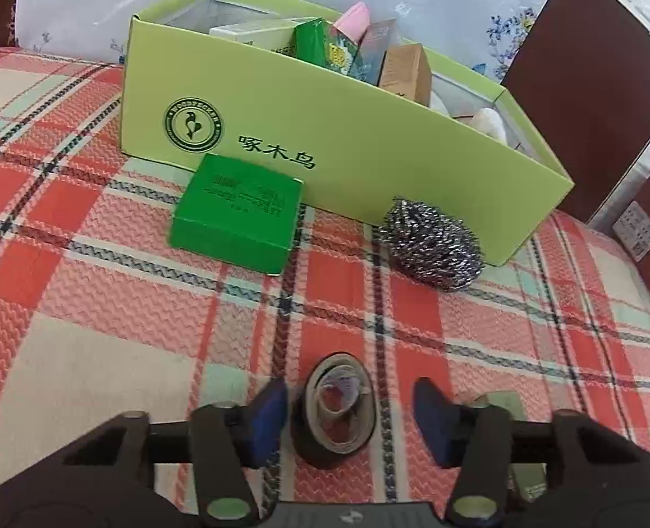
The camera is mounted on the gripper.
- Camera distance of the lime-green cardboard box seen at [356, 130]? No need to be exact. Don't use digits.
- Two hundred sixteen millimetres.
- Point to the flat green box.
- [238, 214]
- how far away is pixel [178, 378] from the camera in this shot
No need to be exact. Don't use digits.
- One hundred fifty-six millimetres.
- Give the pixel coordinates of the steel scourer.
- [432, 251]
